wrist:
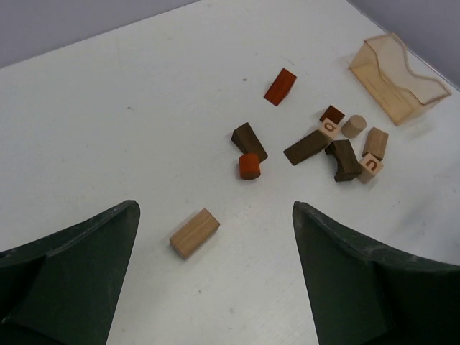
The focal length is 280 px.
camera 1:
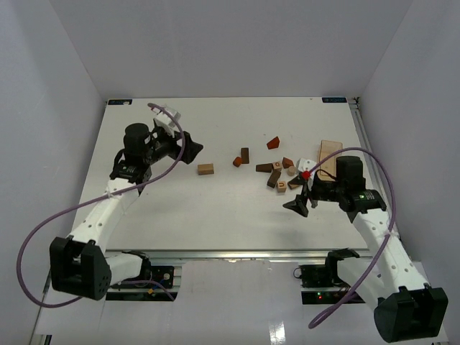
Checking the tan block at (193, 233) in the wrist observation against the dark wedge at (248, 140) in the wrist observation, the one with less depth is the tan block.
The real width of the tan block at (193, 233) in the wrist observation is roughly 3.3 cm.
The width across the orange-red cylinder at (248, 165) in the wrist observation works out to 3.0 cm.
